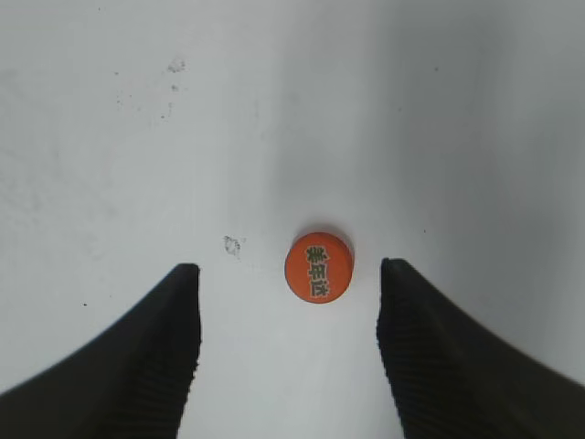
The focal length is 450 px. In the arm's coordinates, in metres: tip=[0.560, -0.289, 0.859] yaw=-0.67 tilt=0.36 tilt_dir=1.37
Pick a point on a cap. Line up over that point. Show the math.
Cap: pixel (317, 265)
Where the gripper would land: (313, 249)
Offset right in the picture ≈ 0.001 m
Offset up in the picture ≈ -0.007 m
Picture right, in the arm's axes = (cos(yaw), sin(yaw)) = (cos(-0.67), sin(-0.67)) = (0.784, -0.621)
Picture up, in the arm's axes = (-sin(yaw), cos(yaw)) = (0.621, 0.784)
Move = offset right · picture right + offset up · picture up = 0.001 · (0.784, -0.621) + (-0.007) · (0.621, 0.784) = (-0.004, -0.006) m
New position = tip + move = (0.560, -0.289) + (-0.004, -0.006) = (0.556, -0.295) m
Distance to move = √((-0.004)² + (-0.006)²) = 0.007 m
Lined up to begin with (within 0.02 m)? 0.007 < 0.02, so yes
